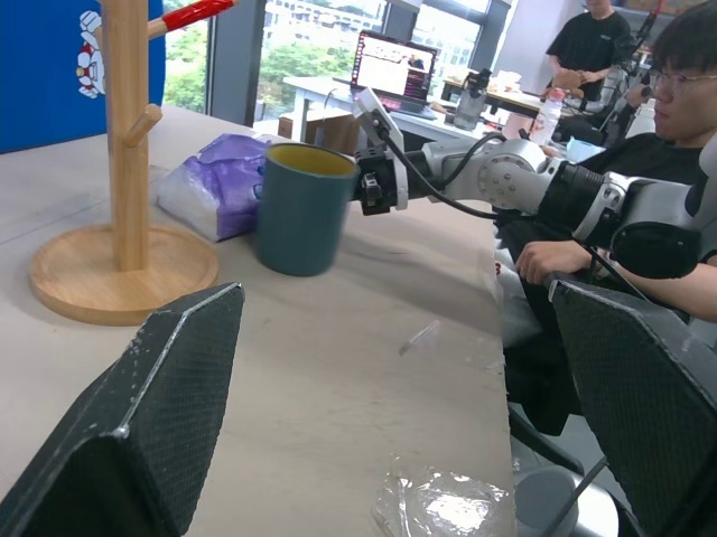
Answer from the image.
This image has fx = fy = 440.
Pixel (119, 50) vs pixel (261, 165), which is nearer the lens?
Pixel (119, 50), it seems.
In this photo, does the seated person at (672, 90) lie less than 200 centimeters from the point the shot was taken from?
Yes.
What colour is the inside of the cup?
The inside of the cup is yellow.
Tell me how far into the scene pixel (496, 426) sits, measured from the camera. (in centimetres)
Maybe 27.8 centimeters.
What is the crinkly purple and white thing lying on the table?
A soft plastic package
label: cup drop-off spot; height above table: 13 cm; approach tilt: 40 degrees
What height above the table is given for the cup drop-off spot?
The height given for the cup drop-off spot is 13 cm above the table.
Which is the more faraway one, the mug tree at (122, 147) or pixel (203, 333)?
That's the mug tree at (122, 147).
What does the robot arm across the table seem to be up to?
It seems to be handling a cup near a wooden stand, perhaps to hang it there.
